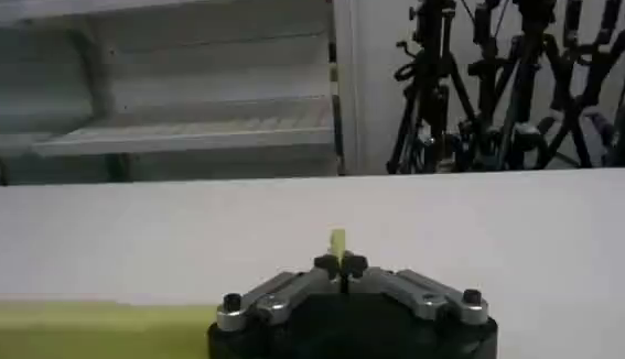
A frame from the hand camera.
depth reading for the counter @ 471,229 (inches)	13
depth reading for the surface at 45,253 (inches)	15
depth reading for the surface at 178,159 (inches)	56
depth reading for the surface at 434,105 (inches)	34
depth reading for the surface at 518,83 (inches)	37
depth reading for the surface at 519,275 (inches)	11
